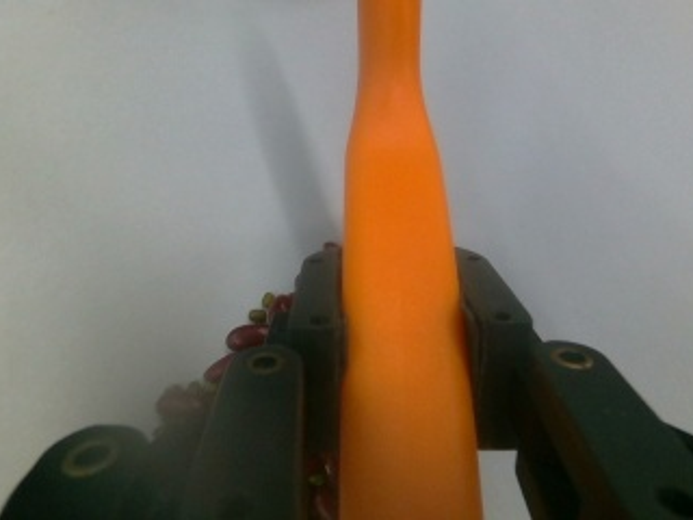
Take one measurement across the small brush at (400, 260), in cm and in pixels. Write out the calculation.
Real span ≈ 2.2 cm
Edges: (343, 260), (455, 260)
Span in the image = 455 − 343 = 112 px
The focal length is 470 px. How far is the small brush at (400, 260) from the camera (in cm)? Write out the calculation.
Depth = focal length × real span / span in the image = 470 × 2.2 / 112 = 9.2 cm
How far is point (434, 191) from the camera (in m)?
0.097
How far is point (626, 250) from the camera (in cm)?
17.6
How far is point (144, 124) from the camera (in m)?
0.187
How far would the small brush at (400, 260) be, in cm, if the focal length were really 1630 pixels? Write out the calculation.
Depth = focal length × real span / span in the image = 1630 × 2.2 / 112 = 32.0 cm
